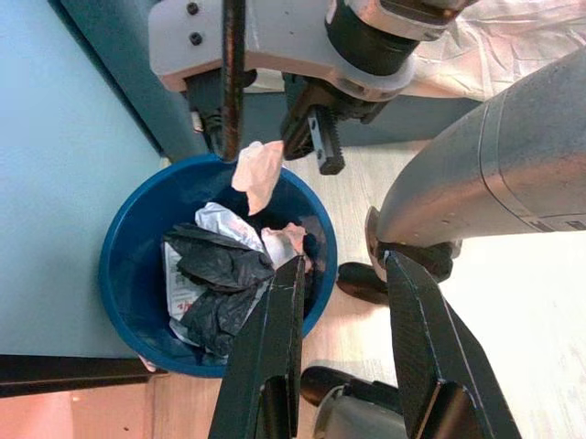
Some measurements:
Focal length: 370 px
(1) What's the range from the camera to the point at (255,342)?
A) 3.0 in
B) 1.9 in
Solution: A
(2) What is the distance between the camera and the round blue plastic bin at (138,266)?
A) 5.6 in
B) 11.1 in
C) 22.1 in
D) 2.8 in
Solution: C
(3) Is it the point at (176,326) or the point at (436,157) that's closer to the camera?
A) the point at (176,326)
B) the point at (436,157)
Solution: B
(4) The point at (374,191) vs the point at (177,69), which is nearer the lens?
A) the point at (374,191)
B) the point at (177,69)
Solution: B
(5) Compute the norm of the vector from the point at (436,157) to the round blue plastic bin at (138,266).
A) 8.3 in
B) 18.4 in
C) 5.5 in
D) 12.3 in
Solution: B
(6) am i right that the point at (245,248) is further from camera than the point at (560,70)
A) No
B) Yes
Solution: B
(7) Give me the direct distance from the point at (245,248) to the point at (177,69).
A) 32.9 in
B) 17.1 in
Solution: B
